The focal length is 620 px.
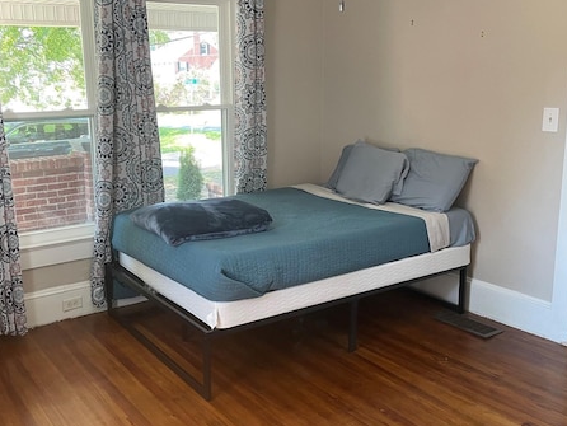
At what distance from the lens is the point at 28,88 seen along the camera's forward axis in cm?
340

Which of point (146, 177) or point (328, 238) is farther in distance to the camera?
point (146, 177)

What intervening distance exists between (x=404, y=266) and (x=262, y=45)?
5.74ft

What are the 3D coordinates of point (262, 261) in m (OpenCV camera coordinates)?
(-0.10, 0.22, 2.82)

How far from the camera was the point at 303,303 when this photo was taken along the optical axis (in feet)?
9.85

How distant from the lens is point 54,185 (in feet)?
11.8

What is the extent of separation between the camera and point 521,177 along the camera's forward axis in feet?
11.5

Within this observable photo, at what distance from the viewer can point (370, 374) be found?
3.11m

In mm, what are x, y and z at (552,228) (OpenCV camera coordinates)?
(1442, 82, 3415)

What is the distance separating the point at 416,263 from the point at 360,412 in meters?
1.00

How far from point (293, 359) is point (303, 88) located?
209 centimetres

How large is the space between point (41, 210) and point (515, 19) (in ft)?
9.38

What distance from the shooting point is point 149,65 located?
3621 mm

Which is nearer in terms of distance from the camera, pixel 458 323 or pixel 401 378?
pixel 401 378

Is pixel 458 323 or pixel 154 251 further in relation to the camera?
pixel 458 323

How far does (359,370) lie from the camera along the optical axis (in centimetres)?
314

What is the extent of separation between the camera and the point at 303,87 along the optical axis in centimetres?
452

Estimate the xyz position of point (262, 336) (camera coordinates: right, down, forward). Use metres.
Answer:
(-0.12, 0.70, 3.53)

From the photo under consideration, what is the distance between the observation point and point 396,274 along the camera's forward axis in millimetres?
3373

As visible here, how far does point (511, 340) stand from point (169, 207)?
2.00 meters

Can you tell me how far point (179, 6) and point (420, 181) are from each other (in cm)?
184
